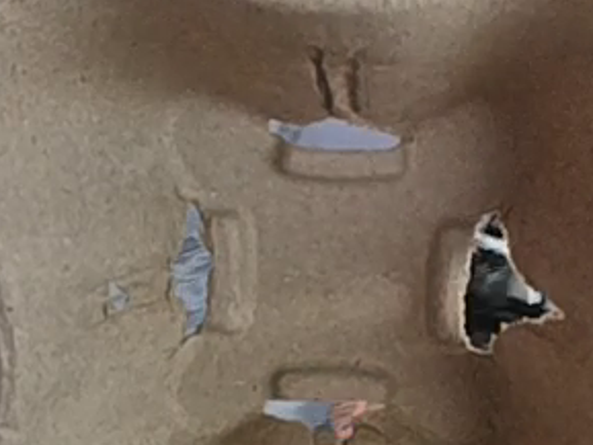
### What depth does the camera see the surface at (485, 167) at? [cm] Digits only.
9.8

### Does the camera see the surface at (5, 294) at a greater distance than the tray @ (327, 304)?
no

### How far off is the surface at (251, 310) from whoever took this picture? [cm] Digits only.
10.6

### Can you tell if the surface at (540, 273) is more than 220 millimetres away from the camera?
no

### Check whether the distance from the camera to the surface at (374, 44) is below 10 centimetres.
yes

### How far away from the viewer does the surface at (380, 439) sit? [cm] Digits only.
10.5

